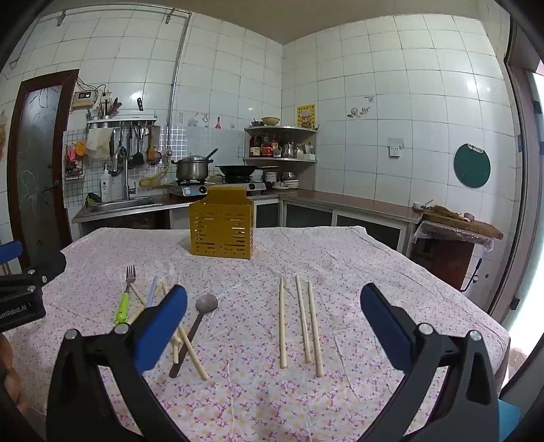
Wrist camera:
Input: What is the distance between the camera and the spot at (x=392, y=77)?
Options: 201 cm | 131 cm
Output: 131 cm
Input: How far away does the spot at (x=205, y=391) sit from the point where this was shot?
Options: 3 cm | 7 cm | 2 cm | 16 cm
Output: 16 cm
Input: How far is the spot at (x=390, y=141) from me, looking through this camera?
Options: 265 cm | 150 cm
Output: 150 cm
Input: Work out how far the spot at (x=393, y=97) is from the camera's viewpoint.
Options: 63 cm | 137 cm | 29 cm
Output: 137 cm
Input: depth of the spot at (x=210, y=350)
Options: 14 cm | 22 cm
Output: 22 cm
